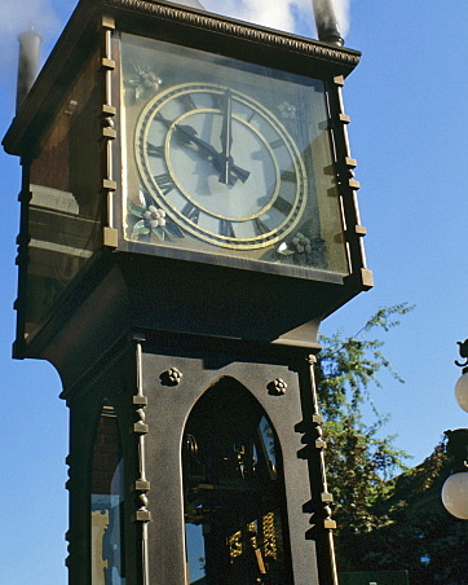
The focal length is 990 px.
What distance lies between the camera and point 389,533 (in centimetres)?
1685

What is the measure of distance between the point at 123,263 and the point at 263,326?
2.47 feet

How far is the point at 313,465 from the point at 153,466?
745mm

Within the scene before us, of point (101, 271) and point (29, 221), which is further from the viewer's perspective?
point (29, 221)

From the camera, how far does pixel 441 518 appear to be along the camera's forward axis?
722 inches

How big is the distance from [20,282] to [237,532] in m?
1.74

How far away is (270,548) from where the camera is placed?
4.60m

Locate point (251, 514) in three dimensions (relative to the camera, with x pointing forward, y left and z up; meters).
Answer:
(4.76, -0.08, -1.01)

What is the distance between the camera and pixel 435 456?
18041 millimetres

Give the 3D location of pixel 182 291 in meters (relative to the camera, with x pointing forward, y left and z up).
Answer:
(4.42, 0.22, 0.01)

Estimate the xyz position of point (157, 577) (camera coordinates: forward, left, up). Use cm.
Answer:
(391, 28, -106)

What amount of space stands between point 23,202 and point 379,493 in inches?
463

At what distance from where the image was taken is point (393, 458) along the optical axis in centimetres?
1629

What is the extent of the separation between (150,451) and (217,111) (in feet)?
5.67

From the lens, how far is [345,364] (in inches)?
657

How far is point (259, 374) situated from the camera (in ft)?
14.9

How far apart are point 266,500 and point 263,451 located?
211 millimetres

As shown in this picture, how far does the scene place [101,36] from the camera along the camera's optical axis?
4622mm

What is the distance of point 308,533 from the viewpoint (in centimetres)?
432

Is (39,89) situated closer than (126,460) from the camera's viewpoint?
No
